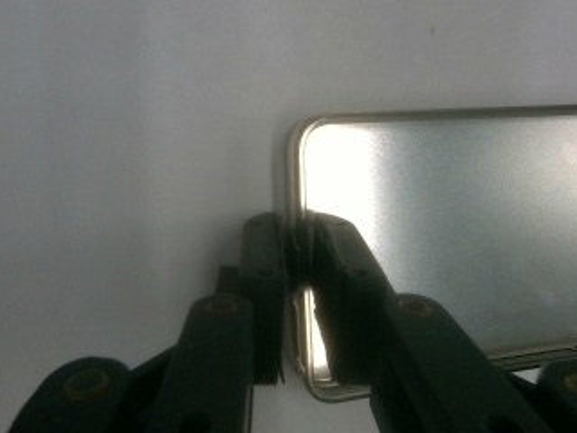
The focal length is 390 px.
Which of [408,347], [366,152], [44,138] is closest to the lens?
[408,347]

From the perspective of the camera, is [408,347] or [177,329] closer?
[408,347]

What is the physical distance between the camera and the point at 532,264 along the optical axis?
0.437 ft

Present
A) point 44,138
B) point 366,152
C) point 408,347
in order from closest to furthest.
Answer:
point 408,347 → point 44,138 → point 366,152

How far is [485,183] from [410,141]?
0.096 feet

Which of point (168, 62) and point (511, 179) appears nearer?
point (168, 62)

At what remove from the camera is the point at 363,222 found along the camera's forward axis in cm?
11.5

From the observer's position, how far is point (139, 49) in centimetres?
9.3

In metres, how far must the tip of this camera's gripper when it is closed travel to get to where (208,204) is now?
0.03

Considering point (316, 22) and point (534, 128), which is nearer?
point (316, 22)

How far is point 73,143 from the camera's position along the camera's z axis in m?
0.09

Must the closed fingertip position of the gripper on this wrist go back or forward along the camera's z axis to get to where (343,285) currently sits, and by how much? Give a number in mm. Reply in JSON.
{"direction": "back", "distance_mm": 41}

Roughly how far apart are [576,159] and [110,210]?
0.466 ft

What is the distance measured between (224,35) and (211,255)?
0.06 metres

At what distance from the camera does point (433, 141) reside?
0.387ft

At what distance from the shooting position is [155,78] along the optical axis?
9.5 cm

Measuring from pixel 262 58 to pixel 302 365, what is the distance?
8.5cm

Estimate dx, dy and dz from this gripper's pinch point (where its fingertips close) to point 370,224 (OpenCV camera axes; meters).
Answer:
(0.023, -0.004, 0.003)

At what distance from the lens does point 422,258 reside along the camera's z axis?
0.12 metres

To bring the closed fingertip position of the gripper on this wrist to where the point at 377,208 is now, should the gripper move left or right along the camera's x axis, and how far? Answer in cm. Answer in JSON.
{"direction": "right", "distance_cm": 2.5}

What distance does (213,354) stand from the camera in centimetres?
5.3

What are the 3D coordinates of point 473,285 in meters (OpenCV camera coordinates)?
(0.058, 0.022, 0.128)

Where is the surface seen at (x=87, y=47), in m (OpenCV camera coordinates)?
(-0.048, -0.040, 0.090)

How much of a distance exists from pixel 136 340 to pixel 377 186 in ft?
0.26

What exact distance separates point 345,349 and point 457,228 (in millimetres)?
69

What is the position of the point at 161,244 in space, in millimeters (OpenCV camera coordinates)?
(-33, 7, 101)

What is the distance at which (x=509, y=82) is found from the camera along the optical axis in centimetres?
12.2
